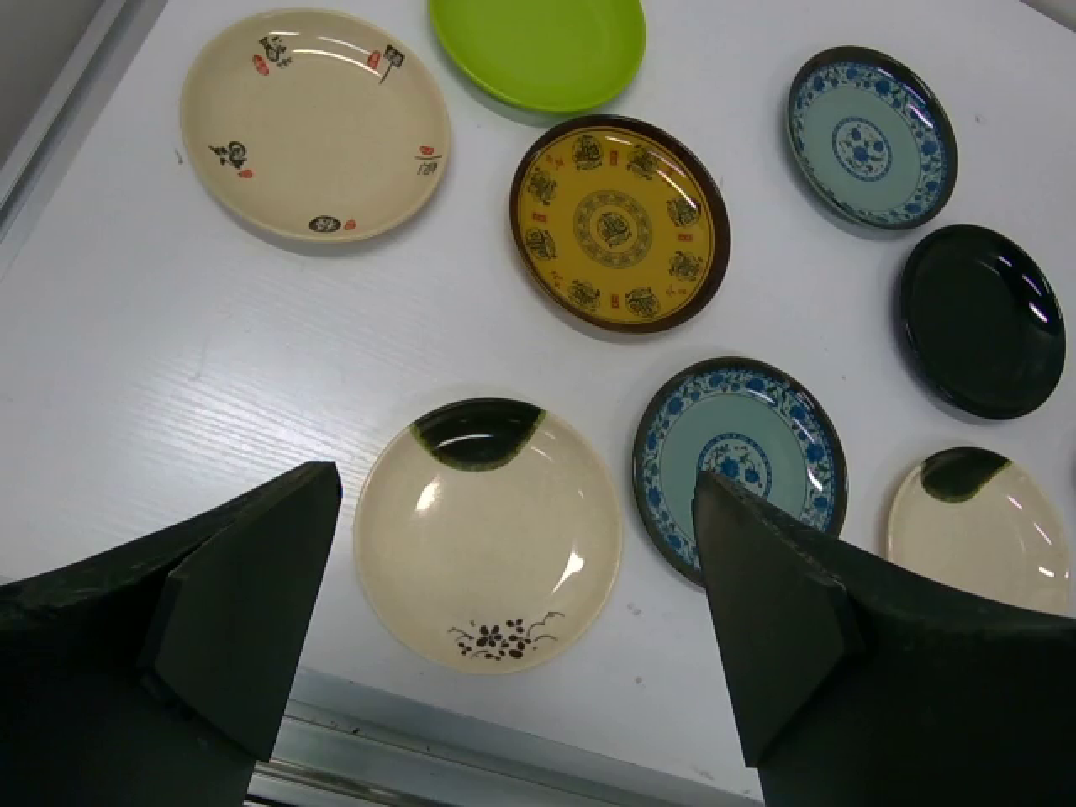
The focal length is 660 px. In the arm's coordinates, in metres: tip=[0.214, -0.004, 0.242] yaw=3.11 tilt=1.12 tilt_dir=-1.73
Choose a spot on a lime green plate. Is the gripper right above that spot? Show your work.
Lime green plate: at (540, 54)
Spot straight below the gripper: (418, 527)
Offset right in the picture ≈ 0.065 m
Offset up in the picture ≈ 0.314 m
Picture right, in the arm's axes = (cos(yaw), sin(yaw)) = (cos(3.11), sin(3.11)) = (-1.000, 0.032)
Picture up, in the arm's axes = (-sin(yaw), cos(yaw)) = (-0.032, -1.000)
Move = offset right · picture right + offset up · picture up = 0.065 · (-1.000, 0.032) + 0.314 · (-0.032, -1.000) = (-0.075, -0.312) m
Target = tip + move = (0.214, -0.004) + (-0.075, -0.312) = (0.139, -0.316) m
Length of the move = √((-0.075)² + (-0.312)²) = 0.321 m
Lined up (within 0.02 m)? 0.321 ≥ 0.02, so no
